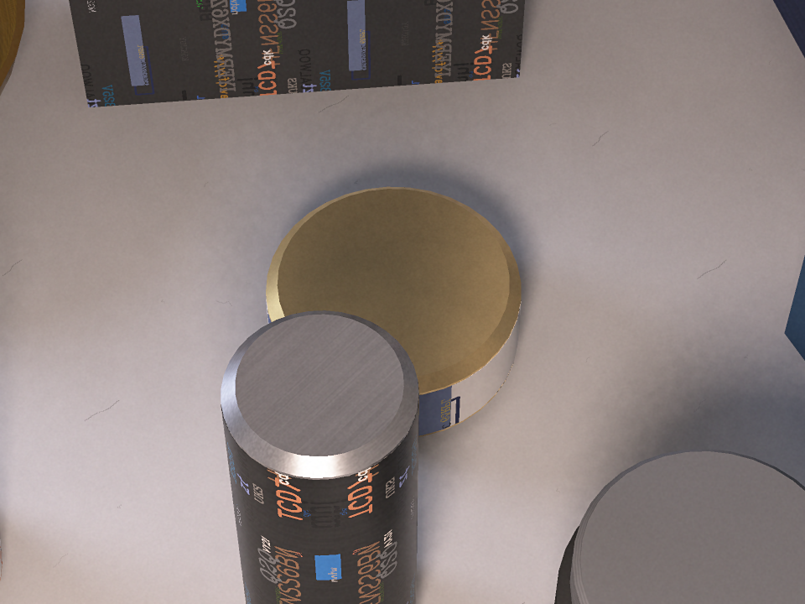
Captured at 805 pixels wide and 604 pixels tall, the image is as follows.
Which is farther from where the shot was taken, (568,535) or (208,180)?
(208,180)

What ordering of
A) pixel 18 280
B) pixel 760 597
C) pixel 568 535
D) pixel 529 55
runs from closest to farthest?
pixel 760 597
pixel 568 535
pixel 18 280
pixel 529 55

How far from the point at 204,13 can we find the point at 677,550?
29.0cm

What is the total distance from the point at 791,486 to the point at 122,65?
31.5 cm

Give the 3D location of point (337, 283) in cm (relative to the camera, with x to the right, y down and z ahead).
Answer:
(-2.1, -0.6, 71.4)

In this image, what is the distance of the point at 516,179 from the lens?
784mm

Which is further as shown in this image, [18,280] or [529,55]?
[529,55]

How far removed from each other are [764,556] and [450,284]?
17.4 centimetres

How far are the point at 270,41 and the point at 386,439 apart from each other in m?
0.26

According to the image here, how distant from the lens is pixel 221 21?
770mm

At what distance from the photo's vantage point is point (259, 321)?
748 millimetres

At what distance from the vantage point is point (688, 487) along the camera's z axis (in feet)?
1.94

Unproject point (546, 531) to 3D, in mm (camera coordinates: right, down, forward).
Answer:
(47, 74, 701)

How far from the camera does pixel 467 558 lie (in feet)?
2.28

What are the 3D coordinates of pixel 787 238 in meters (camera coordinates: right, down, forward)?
(0.137, -0.023, 0.769)

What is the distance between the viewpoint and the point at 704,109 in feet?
2.63

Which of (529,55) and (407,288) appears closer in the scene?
(407,288)

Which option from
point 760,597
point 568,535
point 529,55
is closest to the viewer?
point 760,597

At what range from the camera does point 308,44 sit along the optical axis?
785 mm

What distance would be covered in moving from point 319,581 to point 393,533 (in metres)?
0.03

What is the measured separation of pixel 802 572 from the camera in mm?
576

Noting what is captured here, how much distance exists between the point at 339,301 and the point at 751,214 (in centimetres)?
16.3

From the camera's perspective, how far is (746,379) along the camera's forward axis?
2.411 ft
